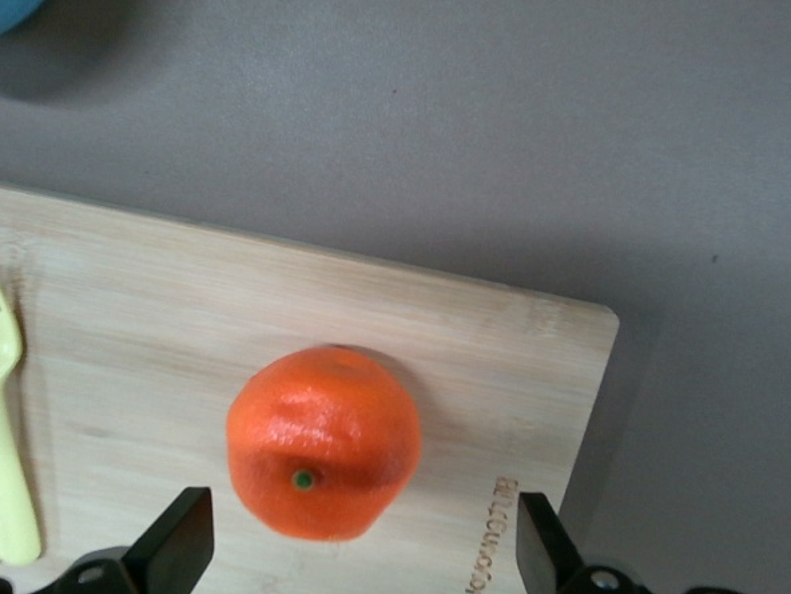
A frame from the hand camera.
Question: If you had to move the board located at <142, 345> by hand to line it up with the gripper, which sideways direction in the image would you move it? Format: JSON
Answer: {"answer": "right"}

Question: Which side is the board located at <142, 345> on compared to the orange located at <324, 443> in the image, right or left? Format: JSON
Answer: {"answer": "left"}

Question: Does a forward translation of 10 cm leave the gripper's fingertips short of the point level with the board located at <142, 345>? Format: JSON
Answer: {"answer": false}

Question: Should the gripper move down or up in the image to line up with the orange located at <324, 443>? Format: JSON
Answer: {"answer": "up"}

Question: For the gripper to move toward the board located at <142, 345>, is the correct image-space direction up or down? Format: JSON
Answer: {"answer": "up"}

